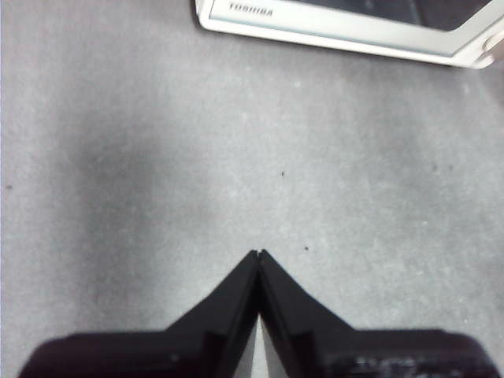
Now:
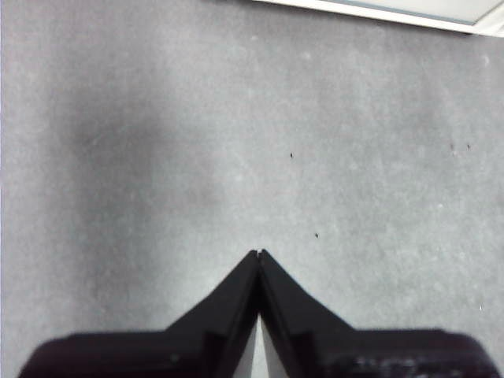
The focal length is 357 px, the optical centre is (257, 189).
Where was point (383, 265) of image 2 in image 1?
[371, 278]
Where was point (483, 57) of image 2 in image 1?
[463, 86]
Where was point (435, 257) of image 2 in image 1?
[421, 272]
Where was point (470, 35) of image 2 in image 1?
[450, 67]
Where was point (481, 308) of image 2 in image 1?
[468, 322]
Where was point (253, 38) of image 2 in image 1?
[248, 68]
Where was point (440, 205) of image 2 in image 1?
[425, 222]
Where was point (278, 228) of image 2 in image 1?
[270, 241]
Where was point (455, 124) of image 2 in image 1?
[437, 147]
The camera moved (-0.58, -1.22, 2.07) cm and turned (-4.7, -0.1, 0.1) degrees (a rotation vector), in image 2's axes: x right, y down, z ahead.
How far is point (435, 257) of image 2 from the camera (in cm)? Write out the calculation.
In image 1: (421, 272)
Lens distortion: small
Without the rotation = (421, 272) rotated by (4.7, 0.1, -0.1) degrees = (419, 241)
Disparity in x = 419 - 435 = -16 px
Pixels from centre = 419 - 257 = 162 px
Depth = (focal length * move right - pixels from centre * move ahead) / disparity = (357 * (-0.58) - 162 * 2.07) / (-16) = (-207.06 - 335.34) / (-16) = -542.4 / (-16) = 33.9 cm
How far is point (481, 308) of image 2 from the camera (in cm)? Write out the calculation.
In image 1: (468, 322)
Lens distortion: small
Without the rotation = (468, 322) rotated by (4.7, 0.1, -0.1) degrees = (463, 289)
Disparity in y = 289 - 308 = -19 px
Pixels from centre = 289 - 189 = 100 px
Depth = (focal length * move down - pixels from centre * move ahead) / disparity = (357 * (-1.22) - 100 * 2.07) / (-19) = (-435.54 - 207) / (-19) = -642.54 / (-19) = 33.8 cm
